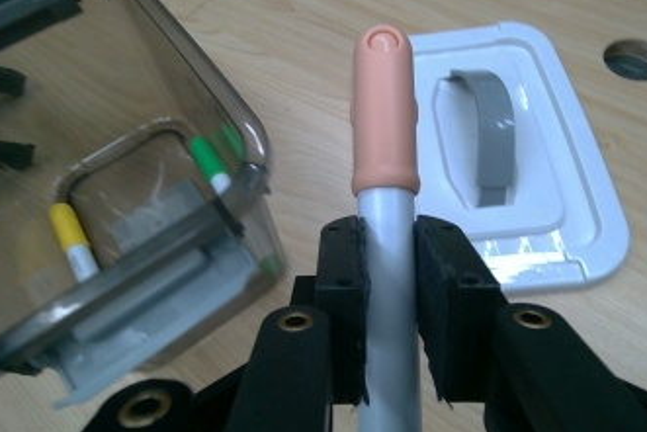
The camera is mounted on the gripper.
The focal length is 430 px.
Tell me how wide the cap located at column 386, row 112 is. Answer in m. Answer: 0.018 meters
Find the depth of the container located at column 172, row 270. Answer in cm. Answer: That's 17.4 centimeters.
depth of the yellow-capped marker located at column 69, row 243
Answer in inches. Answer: The depth is 11.7 inches.
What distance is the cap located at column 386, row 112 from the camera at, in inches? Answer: The camera is 4.4 inches from the cap located at column 386, row 112.
